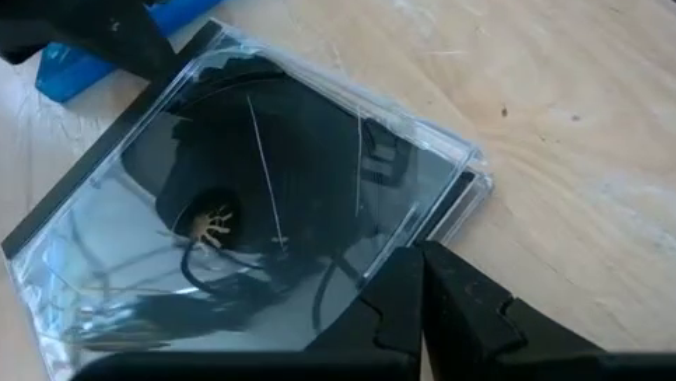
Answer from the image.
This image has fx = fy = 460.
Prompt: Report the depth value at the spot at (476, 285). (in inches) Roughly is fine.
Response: 3

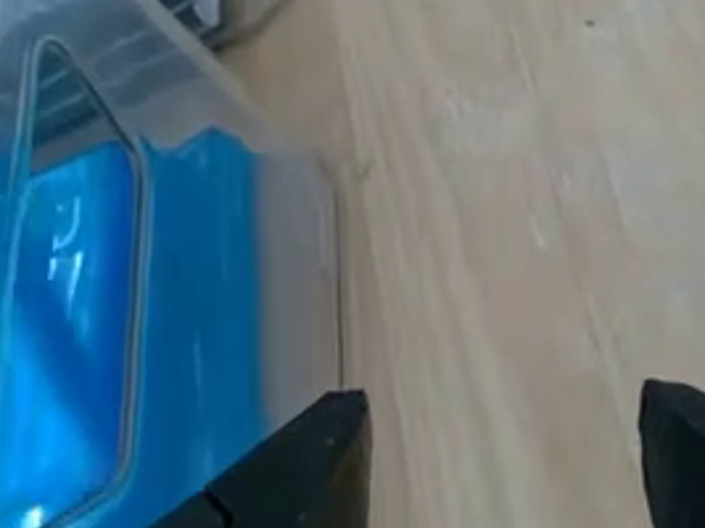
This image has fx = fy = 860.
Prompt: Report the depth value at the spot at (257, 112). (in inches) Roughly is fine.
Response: 9

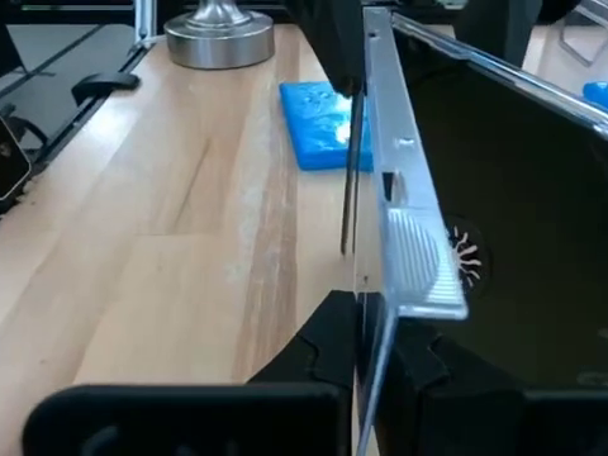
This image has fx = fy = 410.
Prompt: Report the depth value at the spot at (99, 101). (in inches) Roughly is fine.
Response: 16

